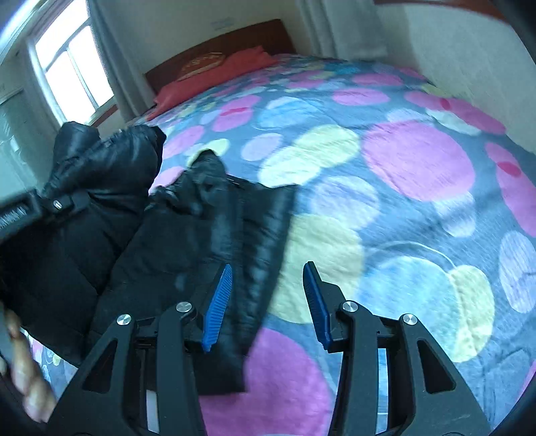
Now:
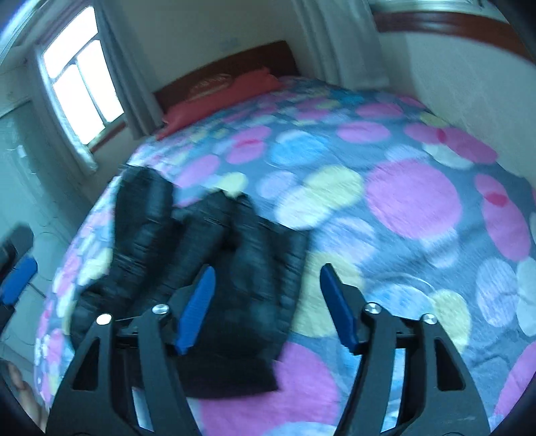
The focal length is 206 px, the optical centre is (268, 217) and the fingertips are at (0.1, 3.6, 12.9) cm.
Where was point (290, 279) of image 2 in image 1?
[265, 247]
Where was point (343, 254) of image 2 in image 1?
[338, 216]
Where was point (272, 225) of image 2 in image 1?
[250, 185]
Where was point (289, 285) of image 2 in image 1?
[263, 254]
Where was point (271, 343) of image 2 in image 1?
[235, 331]
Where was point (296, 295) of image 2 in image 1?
[276, 267]
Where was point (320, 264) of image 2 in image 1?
[308, 229]
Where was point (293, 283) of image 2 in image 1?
[269, 252]
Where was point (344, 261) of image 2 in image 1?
[340, 225]
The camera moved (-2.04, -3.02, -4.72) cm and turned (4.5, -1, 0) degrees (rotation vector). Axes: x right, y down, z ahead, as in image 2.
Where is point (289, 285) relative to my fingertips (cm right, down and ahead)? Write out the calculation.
In image 1: (263, 254)
Lens distortion: too large to triangulate
Estimated depth ≈ 20.9 cm
Right of the camera ≈ 2.2 cm
Down from the camera ≈ 7.2 cm
From the fingertips = (right, down, depth) − fingertips = (2.2, 7.2, 20.9) − (0.1, 3.6, 12.9) = (2.1, 3.6, 8.0) cm
Between the fingers? no
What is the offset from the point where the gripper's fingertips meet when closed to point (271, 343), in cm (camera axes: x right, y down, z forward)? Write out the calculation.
In image 1: (235, 331)
Lens distortion: too large to triangulate
Estimated depth ≈ 16.7 cm
Right of the camera ≈ 0.2 cm
Down from the camera ≈ 11.8 cm
From the fingertips = (right, down, depth) − fingertips = (0.2, 11.8, 16.7) − (0.1, 3.6, 12.9) = (0.1, 8.2, 3.8) cm
Between the fingers? no
